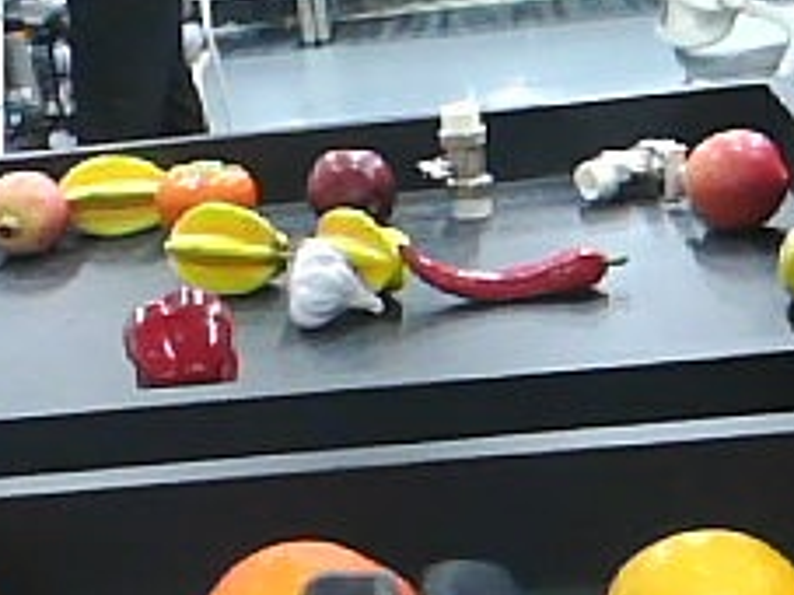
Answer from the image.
Width across the apple at pixel (732, 176), please. In metres, please.
Around 0.07 metres across.
